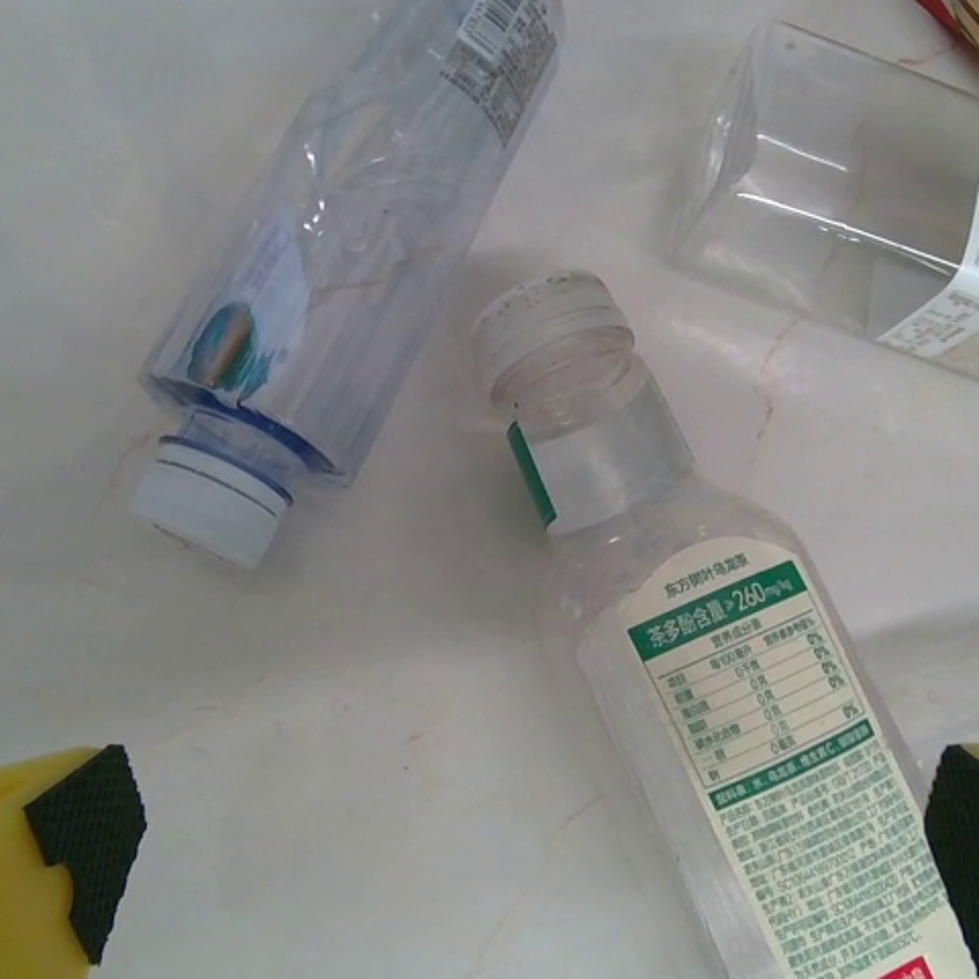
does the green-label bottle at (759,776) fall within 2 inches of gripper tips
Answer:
no
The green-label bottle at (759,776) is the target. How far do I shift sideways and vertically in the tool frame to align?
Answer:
1.8 inches right, then 1.8 inches down
